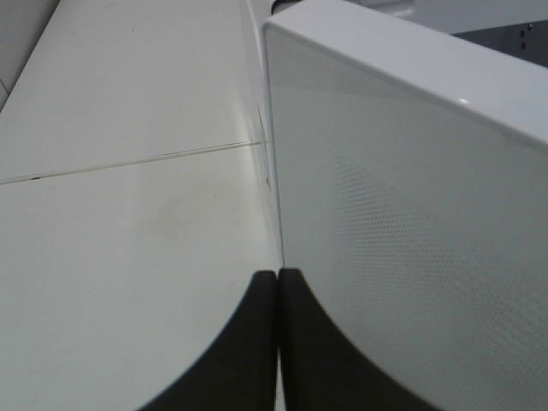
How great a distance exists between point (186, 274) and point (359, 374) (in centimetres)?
34.1

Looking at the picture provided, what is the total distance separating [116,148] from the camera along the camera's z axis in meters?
0.537

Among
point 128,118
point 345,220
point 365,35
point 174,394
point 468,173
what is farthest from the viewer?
point 128,118

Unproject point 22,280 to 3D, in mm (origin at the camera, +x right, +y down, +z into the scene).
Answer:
(-236, 88, 403)

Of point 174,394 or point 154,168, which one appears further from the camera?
point 154,168

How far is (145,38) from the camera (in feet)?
2.451

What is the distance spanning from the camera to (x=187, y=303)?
37.1cm

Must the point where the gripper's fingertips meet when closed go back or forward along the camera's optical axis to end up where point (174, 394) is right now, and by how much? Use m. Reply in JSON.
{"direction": "back", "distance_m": 0.055}

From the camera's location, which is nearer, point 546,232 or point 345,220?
point 546,232

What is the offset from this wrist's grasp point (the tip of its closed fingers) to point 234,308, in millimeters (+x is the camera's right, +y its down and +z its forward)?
(-33, 73, 244)

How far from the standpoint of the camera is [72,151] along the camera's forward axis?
0.537 metres

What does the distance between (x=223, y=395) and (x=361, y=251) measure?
143 mm

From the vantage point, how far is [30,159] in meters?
0.532

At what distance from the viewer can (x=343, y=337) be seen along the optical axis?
82mm

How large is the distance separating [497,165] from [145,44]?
28.08 inches

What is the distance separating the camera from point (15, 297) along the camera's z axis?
39.0 cm

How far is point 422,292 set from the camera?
177 millimetres

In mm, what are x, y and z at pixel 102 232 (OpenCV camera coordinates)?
(-175, 47, 438)

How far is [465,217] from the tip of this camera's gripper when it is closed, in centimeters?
6.7

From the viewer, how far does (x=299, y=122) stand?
0.600 feet

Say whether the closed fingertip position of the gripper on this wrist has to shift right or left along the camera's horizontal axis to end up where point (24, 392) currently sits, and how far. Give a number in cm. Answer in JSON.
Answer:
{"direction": "left", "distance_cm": 19.0}

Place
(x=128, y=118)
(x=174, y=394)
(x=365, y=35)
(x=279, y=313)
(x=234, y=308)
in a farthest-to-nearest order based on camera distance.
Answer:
(x=128, y=118), (x=234, y=308), (x=365, y=35), (x=279, y=313), (x=174, y=394)

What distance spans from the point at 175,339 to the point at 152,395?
0.143ft

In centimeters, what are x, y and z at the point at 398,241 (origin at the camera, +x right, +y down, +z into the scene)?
(5.1, 2.2, 17.2)

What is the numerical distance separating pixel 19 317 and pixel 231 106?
34.9 cm

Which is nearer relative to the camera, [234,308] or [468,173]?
[468,173]

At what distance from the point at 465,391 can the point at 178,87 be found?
54.7 cm
